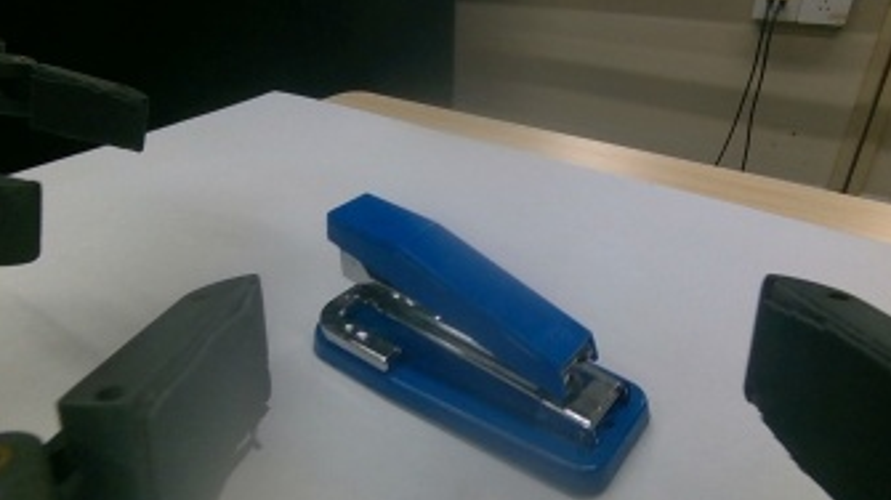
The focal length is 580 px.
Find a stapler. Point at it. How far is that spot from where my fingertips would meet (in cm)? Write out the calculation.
Where the fingertips would meet: at (499, 299), depth: about 11.2 cm
Stapler: at (477, 336), depth: about 19.8 cm
Ahead = object depth - fingertip depth = 19.8 - 11.2 = 8.6 cm
Right of the fingertips: about -0.1 cm
Down from the fingertips: about 1.8 cm
Total distance = sqrt(ahead^2 + right^2 + down^2) = sqrt(8.6^2 + (-0.1)^2 + 1.8^2) = 8.8 cm
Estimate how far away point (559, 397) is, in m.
0.187
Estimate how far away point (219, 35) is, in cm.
86.9
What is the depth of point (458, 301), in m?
0.197
